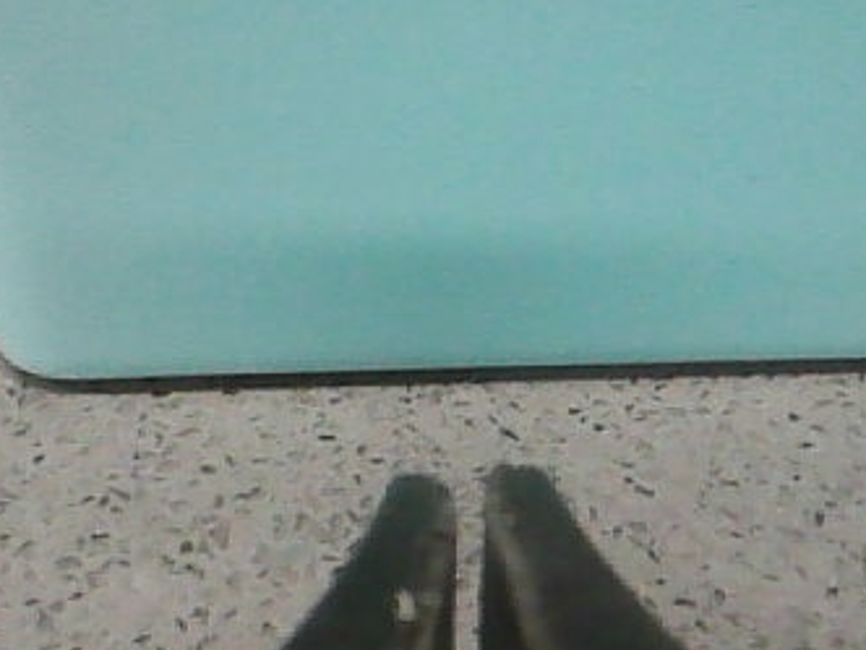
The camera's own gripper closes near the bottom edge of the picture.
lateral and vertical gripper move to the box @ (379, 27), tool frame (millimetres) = left 9 / up 44
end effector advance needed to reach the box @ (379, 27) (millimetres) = 58
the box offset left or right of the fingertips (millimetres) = left 9
